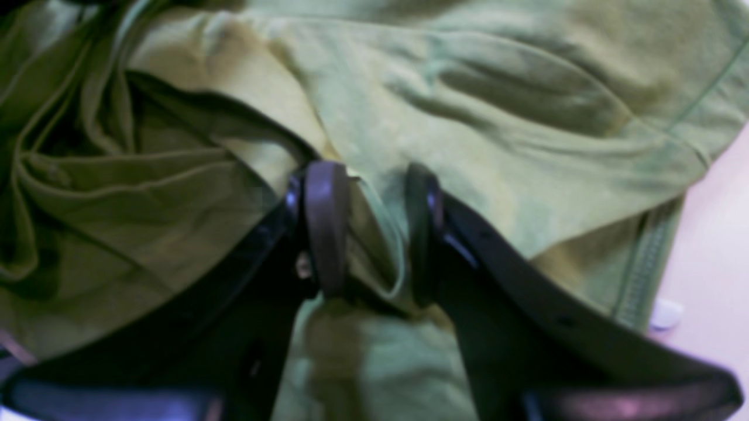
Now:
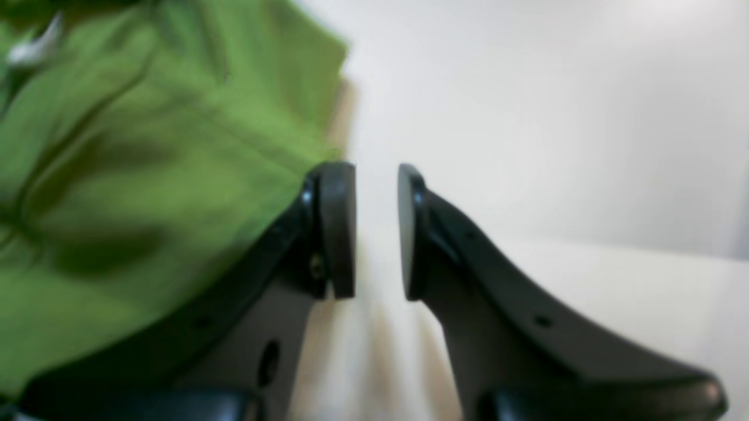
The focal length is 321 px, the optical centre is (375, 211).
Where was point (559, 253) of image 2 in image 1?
out of view
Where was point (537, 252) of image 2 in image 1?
out of view
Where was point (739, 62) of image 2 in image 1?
out of view
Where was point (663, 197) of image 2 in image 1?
out of view
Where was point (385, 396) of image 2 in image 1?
[384, 235]
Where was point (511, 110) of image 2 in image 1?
out of view
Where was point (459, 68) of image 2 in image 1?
out of view
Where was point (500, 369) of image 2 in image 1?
on the gripper
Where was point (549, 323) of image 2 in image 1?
on the gripper
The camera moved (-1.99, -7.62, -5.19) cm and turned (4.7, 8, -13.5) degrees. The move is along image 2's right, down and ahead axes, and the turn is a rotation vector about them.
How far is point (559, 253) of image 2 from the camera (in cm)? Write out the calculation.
In image 1: out of view, so can't triangulate
Depth by eye ≈ 18.0 cm
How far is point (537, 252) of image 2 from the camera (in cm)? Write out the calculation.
In image 1: out of view, so can't triangulate
Depth by eye ≈ 17.9 cm
